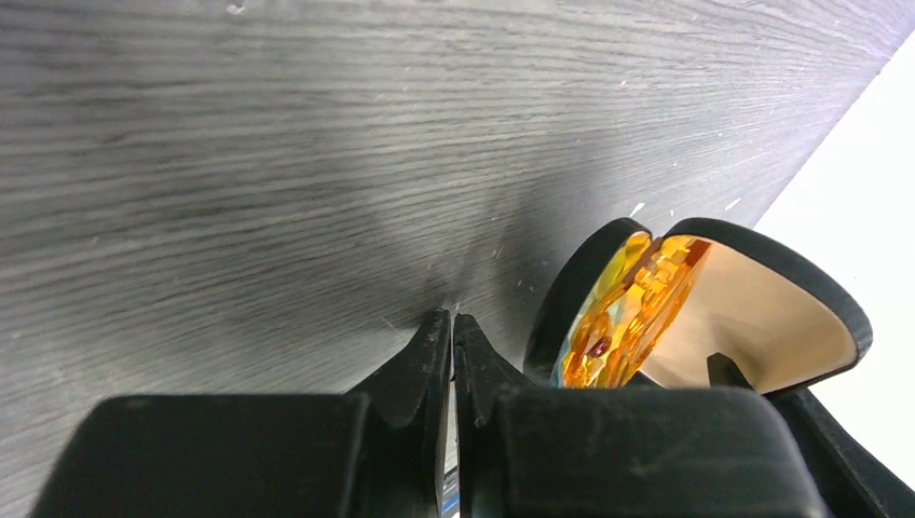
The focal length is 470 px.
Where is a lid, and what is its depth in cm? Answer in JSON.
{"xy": [694, 296], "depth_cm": 15.7}
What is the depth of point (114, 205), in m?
0.06
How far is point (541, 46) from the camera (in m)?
0.10
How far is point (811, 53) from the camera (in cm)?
26.7
